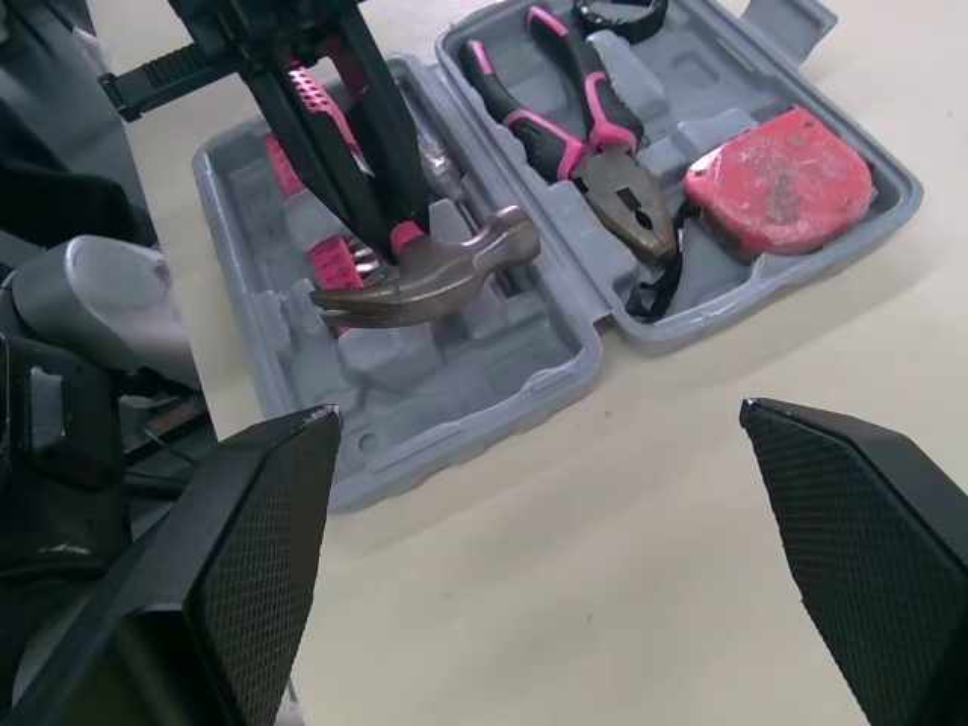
Query: Give me the depth of the red tape measure at [779, 182]. Answer in mm.
Result: 221 millimeters.
Query: How far from the camera would you say the case at [456, 384] is, in mm?
Result: 218 millimeters.
Query: How wide is the red tape measure at [779, 182] where the fingers would close on it, in mm?
Result: 58 millimeters.
